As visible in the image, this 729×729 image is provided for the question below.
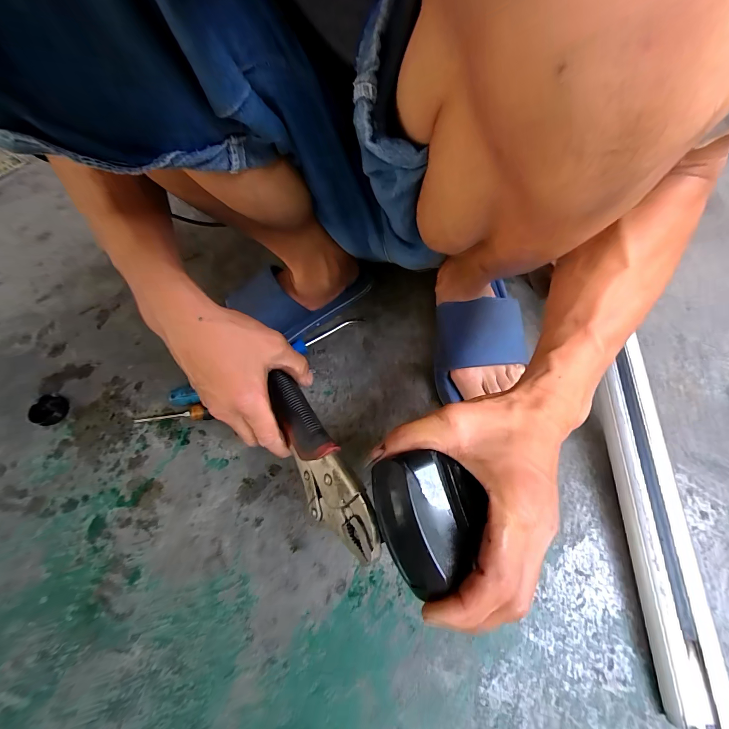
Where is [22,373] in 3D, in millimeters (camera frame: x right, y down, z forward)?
(-592, 16, 569)

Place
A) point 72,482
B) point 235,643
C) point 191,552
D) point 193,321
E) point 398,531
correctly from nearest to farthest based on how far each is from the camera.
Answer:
point 398,531
point 193,321
point 235,643
point 191,552
point 72,482

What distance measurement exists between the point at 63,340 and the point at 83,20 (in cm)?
56.4

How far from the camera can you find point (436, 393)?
459 millimetres

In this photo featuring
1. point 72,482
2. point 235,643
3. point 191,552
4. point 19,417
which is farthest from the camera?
point 19,417

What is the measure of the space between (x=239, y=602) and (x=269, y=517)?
0.280 ft

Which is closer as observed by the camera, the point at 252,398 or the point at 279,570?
the point at 252,398

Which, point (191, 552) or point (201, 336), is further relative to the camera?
point (191, 552)

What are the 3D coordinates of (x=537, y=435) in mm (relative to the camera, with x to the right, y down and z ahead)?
(109, 45, 206)

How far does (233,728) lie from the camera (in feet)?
0.99

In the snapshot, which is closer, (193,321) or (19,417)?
(193,321)

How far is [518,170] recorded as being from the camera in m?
0.13

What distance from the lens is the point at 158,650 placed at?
335 millimetres

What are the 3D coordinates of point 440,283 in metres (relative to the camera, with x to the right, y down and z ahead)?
(0.102, -0.107, 0.437)

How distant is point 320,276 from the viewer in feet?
1.45

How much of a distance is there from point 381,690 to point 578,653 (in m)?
0.19

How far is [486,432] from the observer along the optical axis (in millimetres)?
202

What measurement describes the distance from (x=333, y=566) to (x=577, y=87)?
41.4 centimetres

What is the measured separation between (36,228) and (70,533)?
608 millimetres

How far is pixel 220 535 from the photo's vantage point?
384mm

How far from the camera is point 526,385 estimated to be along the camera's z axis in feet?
0.76

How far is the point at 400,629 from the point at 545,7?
436 millimetres

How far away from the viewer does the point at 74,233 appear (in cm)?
64.9
